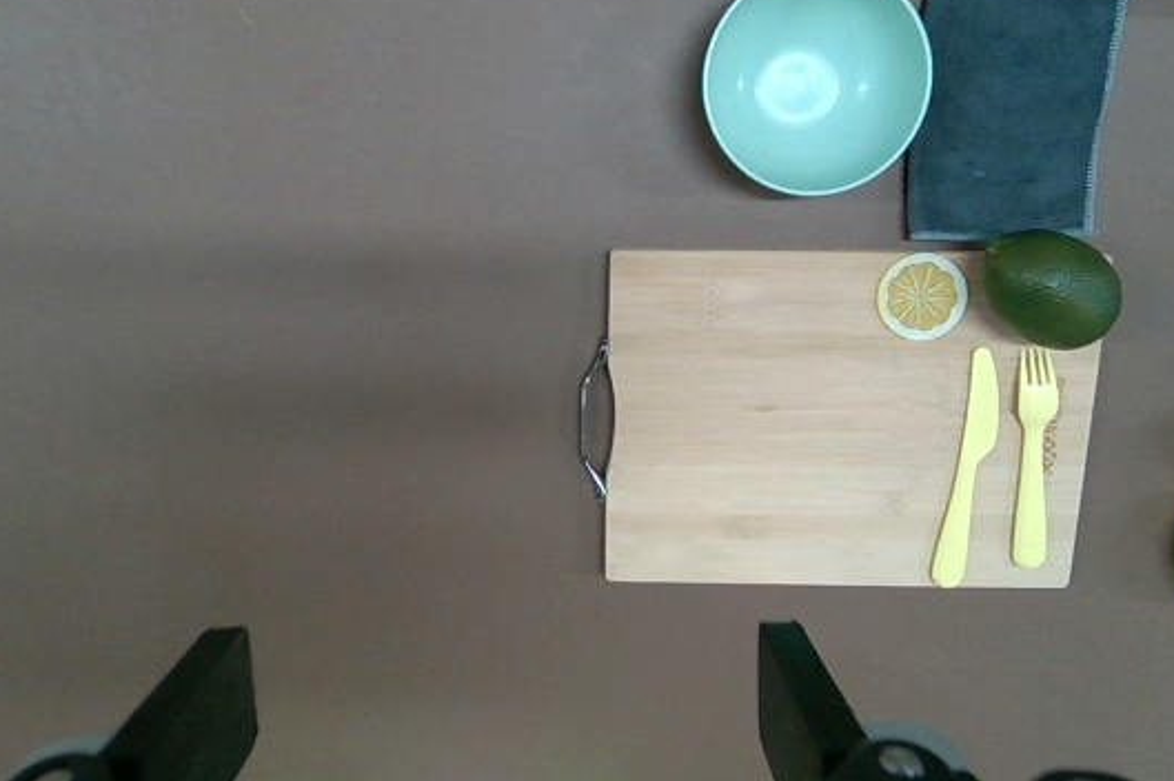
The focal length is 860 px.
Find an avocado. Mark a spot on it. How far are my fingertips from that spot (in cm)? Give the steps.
Where the fingertips would meet: at (507, 637), depth ≈ 16.4 cm
Avocado: at (1050, 289), depth ≈ 50.4 cm
Ahead = object depth - fingertip depth = 50.4 - 16.4 = 34.0 cm
Right of the fingertips ≈ 29.9 cm
Down from the fingertips ≈ -8.1 cm
Total distance = √(ahead² + right² + down²) = √(34.0² + 29.9² + (-8.1)²) = 46.0 cm
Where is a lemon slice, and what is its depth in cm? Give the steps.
Pixel: (924, 293)
Opposite edges: (877, 297), (966, 297)
Apparent span = 966 - 877 = 89 px
True span ≈ 5.8 cm
Depth = focal length × true span / apparent span = 860 × 5.8 / 89 = 56.0 cm
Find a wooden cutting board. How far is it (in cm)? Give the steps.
Pixel: (802, 424)
Opposite edges: (616, 414), (1091, 420)
Apparent span = √((1091 - 616)² + (420 - 414)²) = 475 px
True span ≈ 32.4 cm
Depth = focal length × true span / apparent span = 860 × 32.4 / 475 = 58.7 cm
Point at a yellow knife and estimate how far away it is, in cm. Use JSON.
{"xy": [966, 467], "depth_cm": 58.6}
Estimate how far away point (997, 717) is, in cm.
63.1
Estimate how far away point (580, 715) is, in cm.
64.1
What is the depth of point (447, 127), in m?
0.562
